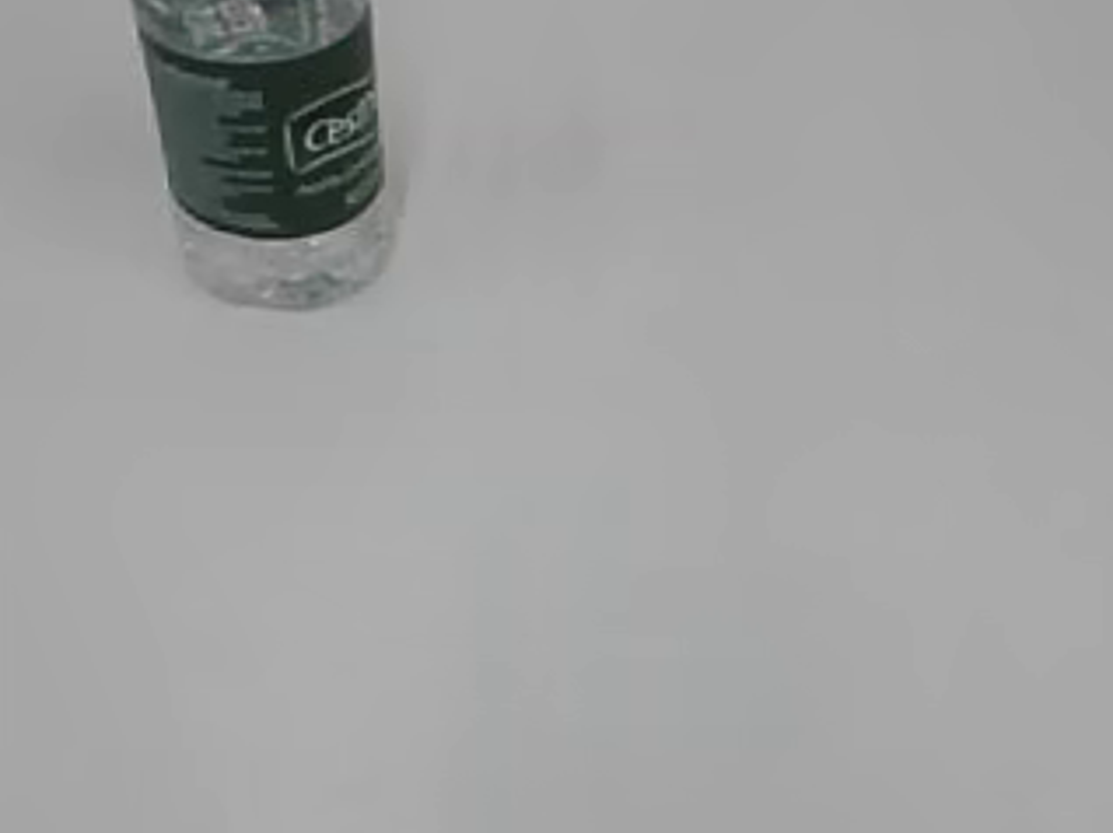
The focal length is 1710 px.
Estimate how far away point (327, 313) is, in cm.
48.3
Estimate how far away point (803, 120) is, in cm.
54.8
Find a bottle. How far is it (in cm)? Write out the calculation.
Pixel: (253, 96)
Opposite edges: (151, 90), (376, 59)
Apparent size = √((376 − 151)² + (90 − 59)²) = 227 px
Real size ≈ 5.6 cm
Distance from the camera = focal length × real size / apparent size = 1710 × 5.6 / 227 = 42.2 cm
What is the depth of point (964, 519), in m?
0.45
